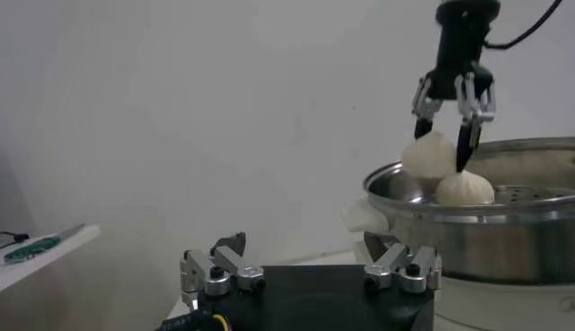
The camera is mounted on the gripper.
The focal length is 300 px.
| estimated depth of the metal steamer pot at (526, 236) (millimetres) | 238 |
